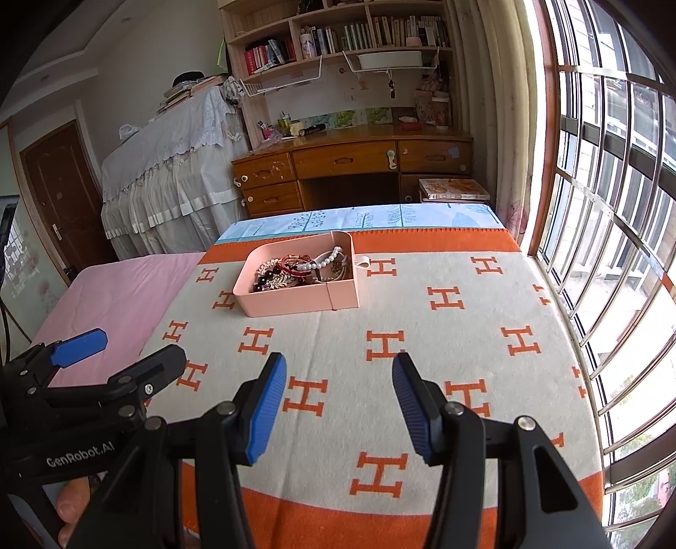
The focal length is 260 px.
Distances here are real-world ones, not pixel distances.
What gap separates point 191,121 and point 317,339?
1.51 meters

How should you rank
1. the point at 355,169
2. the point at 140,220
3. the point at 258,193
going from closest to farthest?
the point at 355,169 < the point at 258,193 < the point at 140,220

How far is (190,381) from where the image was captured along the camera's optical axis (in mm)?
296

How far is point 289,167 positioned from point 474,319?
3.675 feet

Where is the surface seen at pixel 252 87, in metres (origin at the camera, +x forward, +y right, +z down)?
(1.083, -0.496, -1.175)

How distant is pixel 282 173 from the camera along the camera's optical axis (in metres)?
1.16

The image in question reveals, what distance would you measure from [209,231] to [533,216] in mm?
1567

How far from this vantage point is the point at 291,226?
1.850ft

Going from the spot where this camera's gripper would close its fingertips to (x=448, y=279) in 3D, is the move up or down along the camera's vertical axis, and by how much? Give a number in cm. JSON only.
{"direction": "up", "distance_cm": 5.4}

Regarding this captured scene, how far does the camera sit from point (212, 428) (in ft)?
0.21

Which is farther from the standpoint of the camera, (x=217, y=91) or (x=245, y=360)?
(x=217, y=91)

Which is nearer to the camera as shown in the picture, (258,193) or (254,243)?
(254,243)

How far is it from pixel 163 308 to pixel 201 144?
98.3 centimetres

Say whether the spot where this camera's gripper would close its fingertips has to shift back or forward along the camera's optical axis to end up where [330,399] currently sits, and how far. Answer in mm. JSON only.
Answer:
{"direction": "forward", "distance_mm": 127}

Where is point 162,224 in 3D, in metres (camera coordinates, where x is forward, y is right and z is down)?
(1.334, -1.129, -0.429)

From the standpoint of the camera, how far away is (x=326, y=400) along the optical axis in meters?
0.26

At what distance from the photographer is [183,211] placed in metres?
1.25

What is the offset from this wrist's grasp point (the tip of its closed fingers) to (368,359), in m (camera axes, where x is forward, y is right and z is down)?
(0.156, 0.032, 0.041)

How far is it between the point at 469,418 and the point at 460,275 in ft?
1.09

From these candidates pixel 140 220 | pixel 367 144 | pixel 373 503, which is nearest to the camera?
pixel 373 503

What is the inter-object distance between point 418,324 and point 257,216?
1276mm

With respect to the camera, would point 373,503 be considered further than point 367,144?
No

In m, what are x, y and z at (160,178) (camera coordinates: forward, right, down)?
(1.193, -1.091, -0.692)

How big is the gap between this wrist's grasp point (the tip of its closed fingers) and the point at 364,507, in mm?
159

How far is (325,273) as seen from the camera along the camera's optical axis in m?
0.41

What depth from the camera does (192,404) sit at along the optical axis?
0.880 ft

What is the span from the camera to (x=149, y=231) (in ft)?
4.57
